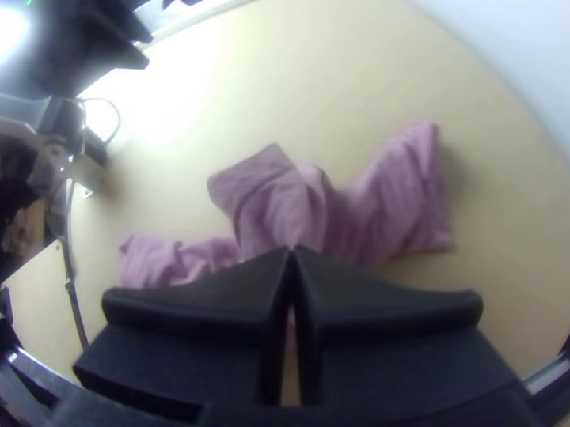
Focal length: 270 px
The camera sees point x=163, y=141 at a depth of 36.0 centimeters.
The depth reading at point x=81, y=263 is 31.8 centimeters.
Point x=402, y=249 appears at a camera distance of 26.0 centimeters.
